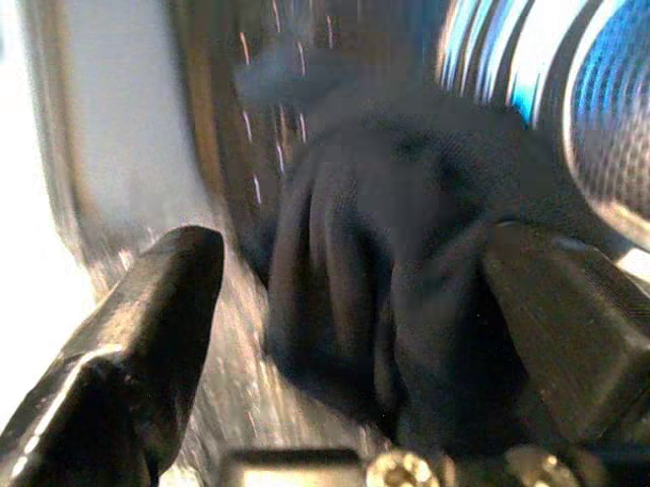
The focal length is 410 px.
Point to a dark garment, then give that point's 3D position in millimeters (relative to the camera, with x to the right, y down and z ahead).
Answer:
(406,274), at (19, 8, 97)

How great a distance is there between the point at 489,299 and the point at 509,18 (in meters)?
0.518

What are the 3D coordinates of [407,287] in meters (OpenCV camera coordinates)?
(0.019, 0.011, 0.097)

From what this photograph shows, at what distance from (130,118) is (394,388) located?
0.213 meters

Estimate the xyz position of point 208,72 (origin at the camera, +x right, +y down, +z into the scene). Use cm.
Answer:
(-7.5, -10.7, 26.2)

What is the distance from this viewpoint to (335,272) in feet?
0.368

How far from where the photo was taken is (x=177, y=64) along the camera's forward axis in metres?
0.254

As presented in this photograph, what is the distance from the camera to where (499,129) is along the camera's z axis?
0.105 meters

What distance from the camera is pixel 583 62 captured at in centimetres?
47.3

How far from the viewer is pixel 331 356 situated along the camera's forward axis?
0.402ft

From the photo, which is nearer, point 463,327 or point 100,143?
point 463,327

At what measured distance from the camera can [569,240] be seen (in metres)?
0.078

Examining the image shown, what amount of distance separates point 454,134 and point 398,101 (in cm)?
2.4

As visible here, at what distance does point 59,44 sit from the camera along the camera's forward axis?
0.209m

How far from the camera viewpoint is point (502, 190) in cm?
9.8

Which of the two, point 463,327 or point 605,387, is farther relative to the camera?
point 463,327

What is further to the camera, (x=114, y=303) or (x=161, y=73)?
(x=161, y=73)
